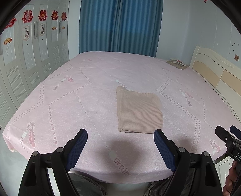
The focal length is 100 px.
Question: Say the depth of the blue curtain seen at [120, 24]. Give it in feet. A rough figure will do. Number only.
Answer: 5

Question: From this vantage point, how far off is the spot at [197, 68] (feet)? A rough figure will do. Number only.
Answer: 4

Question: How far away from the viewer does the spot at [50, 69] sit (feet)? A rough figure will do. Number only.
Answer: 5

